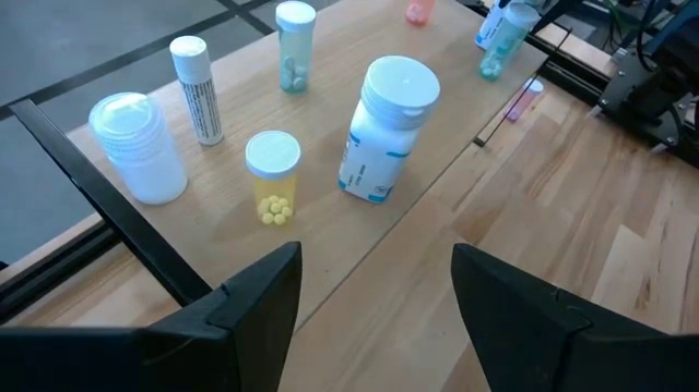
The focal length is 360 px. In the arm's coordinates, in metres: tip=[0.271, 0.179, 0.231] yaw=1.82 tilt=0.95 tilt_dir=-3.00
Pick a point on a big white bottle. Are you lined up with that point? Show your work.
Big white bottle: at (384, 129)
Going straight down, the gripper lands at: (321, 373)
Gap right in the image ≈ 0.011 m
Gap up in the image ≈ 0.087 m
Image right, in the arm's axes = (cos(yaw), sin(yaw)) = (cos(1.82), sin(1.82)) = (-0.247, 0.969)
Image up, in the arm's axes = (-sin(yaw), cos(yaw)) = (-0.969, -0.247)
Move = gap right × image right + gap up × image up = 0.011 × (-0.247, 0.969) + 0.087 × (-0.969, -0.247) = (-0.087, -0.011) m
Goal = tip + move = (0.271, 0.179) + (-0.087, -0.011) = (0.184, 0.168) m
Distance to move = √((-0.087)² + (-0.011)²) = 0.088 m
Lined up (within 0.02 m)? 0.088 ≥ 0.02, so no
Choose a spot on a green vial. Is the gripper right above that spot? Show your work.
Green vial: at (292, 46)
Going straight down, the gripper lands at: (321, 373)
Gap right in the image ≈ -0.045 m
Gap up in the image ≈ 0.180 m
Image right, in the arm's axes = (cos(yaw), sin(yaw)) = (cos(1.82), sin(1.82)) = (-0.247, 0.969)
Image up, in the arm's axes = (-sin(yaw), cos(yaw)) = (-0.969, -0.247)
Move = gap right × image right + gap up × image up = -0.045 × (-0.247, 0.969) + 0.180 × (-0.969, -0.247) = (-0.163, -0.088) m
Goal = tip + move = (0.271, 0.179) + (-0.163, -0.088) = (0.108, 0.091) m
Distance to move = √((-0.163)² + (-0.088)²) = 0.185 m
Lined up (within 0.02 m)? 0.185 ≥ 0.02, so no
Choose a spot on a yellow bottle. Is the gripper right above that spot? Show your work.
Yellow bottle: at (273, 178)
Going straight down, the gripper lands at: (321, 373)
Gap right in the image ≈ -0.042 m
Gap up in the image ≈ 0.058 m
Image right, in the arm's axes = (cos(yaw), sin(yaw)) = (cos(1.82), sin(1.82)) = (-0.247, 0.969)
Image up, in the arm's axes = (-sin(yaw), cos(yaw)) = (-0.969, -0.247)
Move = gap right × image right + gap up × image up = -0.042 × (-0.247, 0.969) + 0.058 × (-0.969, -0.247) = (-0.046, -0.055) m
Goal = tip + move = (0.271, 0.179) + (-0.046, -0.055) = (0.225, 0.124) m
Distance to move = √((-0.046)² + (-0.055)²) = 0.072 m
Lined up (within 0.02 m)? 0.072 ≥ 0.02, so no
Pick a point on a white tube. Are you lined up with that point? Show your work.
White tube: at (196, 93)
Going straight down, the gripper lands at: (321, 373)
Gap right in the image ≈ -0.093 m
Gap up in the image ≈ 0.117 m
Image right, in the arm's axes = (cos(yaw), sin(yaw)) = (cos(1.82), sin(1.82)) = (-0.247, 0.969)
Image up, in the arm's axes = (-sin(yaw), cos(yaw)) = (-0.969, -0.247)
Move = gap right × image right + gap up × image up = -0.093 × (-0.247, 0.969) + 0.117 × (-0.969, -0.247) = (-0.090, -0.119) m
Goal = tip + move = (0.271, 0.179) + (-0.090, -0.119) = (0.181, 0.060) m
Distance to move = √((-0.090)² + (-0.119)²) = 0.149 m
Lined up (within 0.02 m)? 0.149 ≥ 0.02, so no
